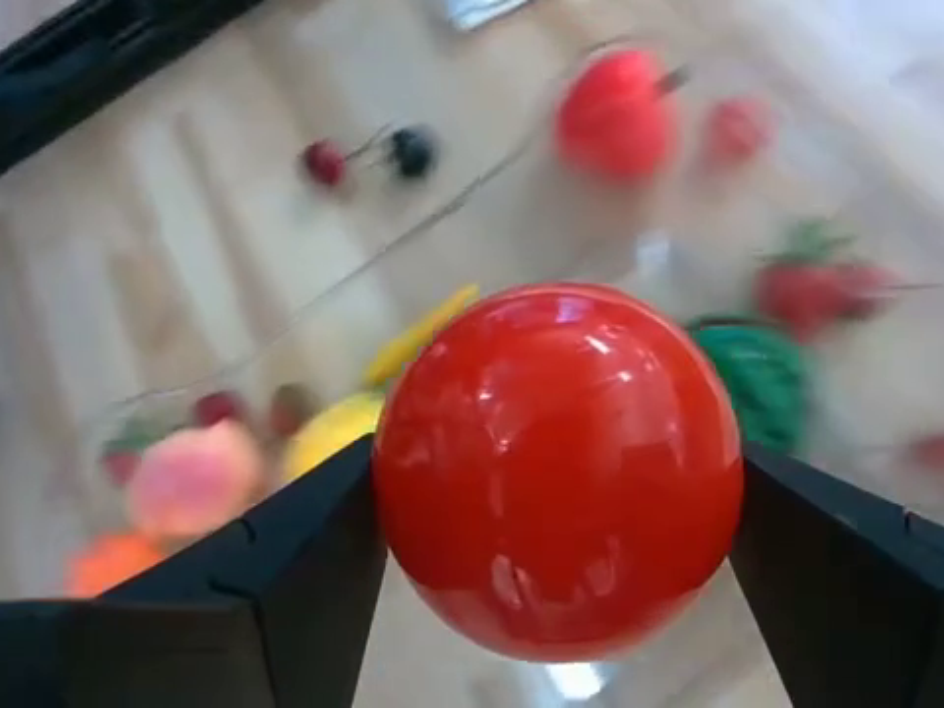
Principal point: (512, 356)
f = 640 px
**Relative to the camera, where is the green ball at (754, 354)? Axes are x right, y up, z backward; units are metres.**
(0.084, -0.001, -0.220)

